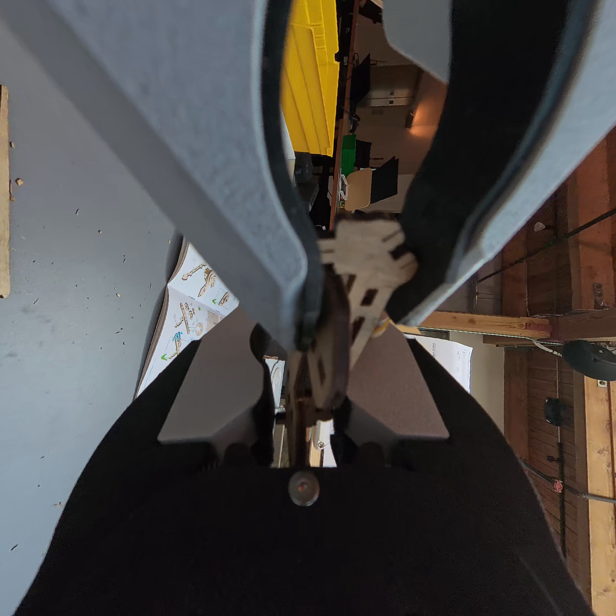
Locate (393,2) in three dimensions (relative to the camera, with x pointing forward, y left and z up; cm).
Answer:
(5.4, -1.8, 6.4)

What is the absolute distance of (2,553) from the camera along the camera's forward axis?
0.143m

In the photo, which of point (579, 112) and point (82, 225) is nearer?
point (579, 112)

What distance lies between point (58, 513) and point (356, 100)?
8.884 feet

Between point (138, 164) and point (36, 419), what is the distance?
0.693 feet

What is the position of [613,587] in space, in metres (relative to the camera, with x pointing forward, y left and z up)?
(2.195, -2.592, -2.374)

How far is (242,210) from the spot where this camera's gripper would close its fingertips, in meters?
0.128

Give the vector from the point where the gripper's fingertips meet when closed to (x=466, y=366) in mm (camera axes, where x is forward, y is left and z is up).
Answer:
(504, -406, -163)

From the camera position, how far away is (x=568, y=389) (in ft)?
9.645

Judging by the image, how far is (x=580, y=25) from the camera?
0.021 meters

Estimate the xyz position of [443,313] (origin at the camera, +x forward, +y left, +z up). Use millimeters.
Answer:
(2748, -1441, -56)

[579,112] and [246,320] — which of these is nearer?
[579,112]

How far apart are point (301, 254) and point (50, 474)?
0.781 feet

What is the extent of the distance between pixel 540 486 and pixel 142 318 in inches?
186.91

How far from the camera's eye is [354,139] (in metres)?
2.184

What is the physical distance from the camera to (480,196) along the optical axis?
0.030 metres

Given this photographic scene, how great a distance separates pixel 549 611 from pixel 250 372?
2.84 inches

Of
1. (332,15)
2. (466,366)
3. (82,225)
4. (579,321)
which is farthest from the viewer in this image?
(579,321)

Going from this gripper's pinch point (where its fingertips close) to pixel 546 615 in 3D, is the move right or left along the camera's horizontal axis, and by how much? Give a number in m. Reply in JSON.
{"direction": "right", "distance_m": 0.035}

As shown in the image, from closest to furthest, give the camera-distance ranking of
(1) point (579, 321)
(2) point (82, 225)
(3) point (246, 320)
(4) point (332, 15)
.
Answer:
(3) point (246, 320), (2) point (82, 225), (4) point (332, 15), (1) point (579, 321)

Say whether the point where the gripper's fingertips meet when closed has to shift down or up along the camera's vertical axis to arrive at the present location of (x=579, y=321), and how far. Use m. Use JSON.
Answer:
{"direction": "down", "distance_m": 0.134}

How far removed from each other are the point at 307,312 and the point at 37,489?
0.230 meters

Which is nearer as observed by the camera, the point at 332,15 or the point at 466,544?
the point at 466,544

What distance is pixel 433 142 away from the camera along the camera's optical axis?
1.48 inches

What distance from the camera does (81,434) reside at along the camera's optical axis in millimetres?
181

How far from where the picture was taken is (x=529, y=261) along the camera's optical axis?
3802 mm

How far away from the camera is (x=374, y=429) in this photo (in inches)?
2.61
